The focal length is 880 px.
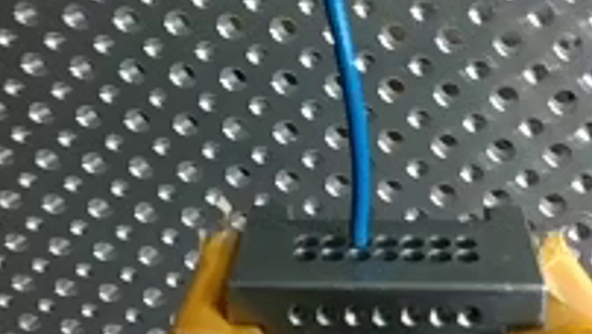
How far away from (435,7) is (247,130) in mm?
88

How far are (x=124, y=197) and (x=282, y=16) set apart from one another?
105 mm

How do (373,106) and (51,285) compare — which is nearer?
(373,106)

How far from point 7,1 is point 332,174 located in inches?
5.47

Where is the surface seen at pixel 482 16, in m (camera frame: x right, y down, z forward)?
(0.064, -0.052, 0.298)

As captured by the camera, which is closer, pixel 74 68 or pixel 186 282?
pixel 74 68

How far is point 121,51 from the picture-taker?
339mm

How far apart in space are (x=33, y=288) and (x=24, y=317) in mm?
18

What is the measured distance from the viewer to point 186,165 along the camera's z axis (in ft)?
1.16

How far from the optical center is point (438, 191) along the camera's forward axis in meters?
0.33

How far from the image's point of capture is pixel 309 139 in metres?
0.33

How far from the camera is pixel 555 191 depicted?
0.31 m

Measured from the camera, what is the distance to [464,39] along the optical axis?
30.0cm

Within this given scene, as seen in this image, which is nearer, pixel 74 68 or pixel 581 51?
pixel 581 51

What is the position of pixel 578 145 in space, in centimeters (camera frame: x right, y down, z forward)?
(10.0, -0.8, 30.4)

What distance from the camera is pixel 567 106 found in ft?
0.99

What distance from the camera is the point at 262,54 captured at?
0.33 m

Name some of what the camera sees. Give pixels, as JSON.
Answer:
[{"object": "grey connector", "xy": [388, 271]}, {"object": "blue cable", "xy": [335, 13]}]
